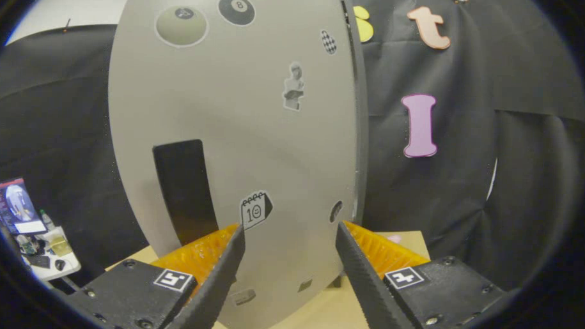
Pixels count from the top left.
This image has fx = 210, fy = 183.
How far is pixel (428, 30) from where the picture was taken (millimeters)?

583 mm

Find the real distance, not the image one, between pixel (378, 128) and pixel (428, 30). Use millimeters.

633 mm

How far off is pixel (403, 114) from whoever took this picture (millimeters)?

778 mm

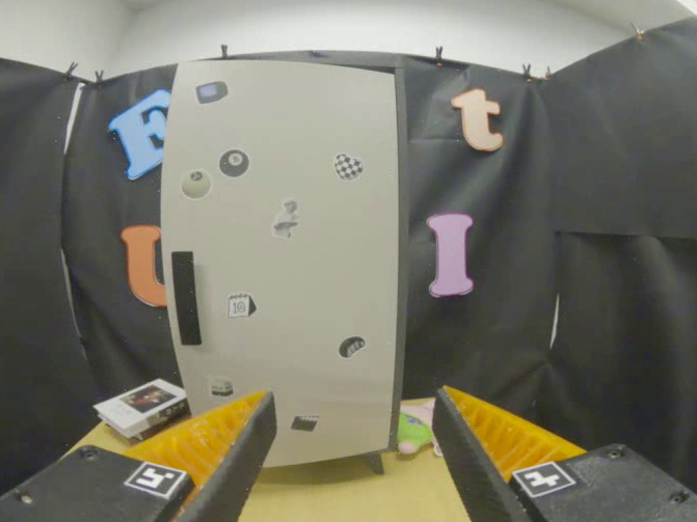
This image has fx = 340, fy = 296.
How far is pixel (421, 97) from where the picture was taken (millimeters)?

1053 mm

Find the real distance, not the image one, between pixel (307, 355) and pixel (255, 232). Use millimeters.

200 mm

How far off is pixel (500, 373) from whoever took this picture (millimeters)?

1101 mm

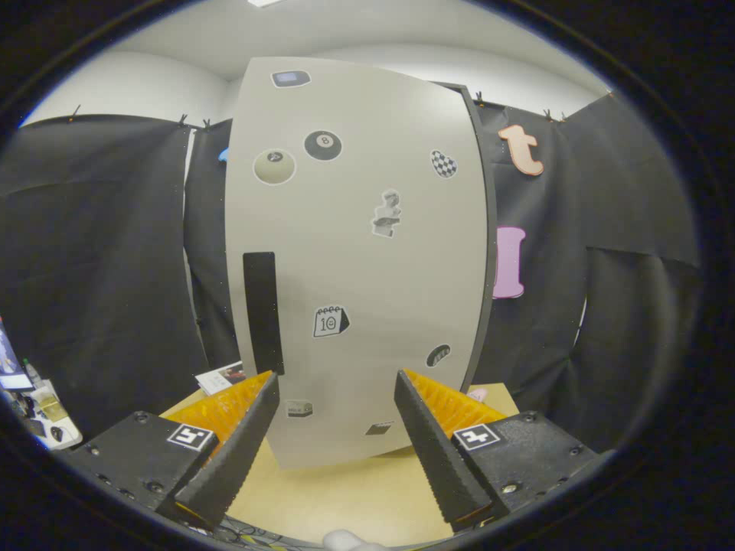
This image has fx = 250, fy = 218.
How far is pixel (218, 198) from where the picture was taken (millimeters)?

922 mm

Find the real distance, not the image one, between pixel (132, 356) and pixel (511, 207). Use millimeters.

1730 mm

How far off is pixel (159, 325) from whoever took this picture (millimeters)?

772 mm

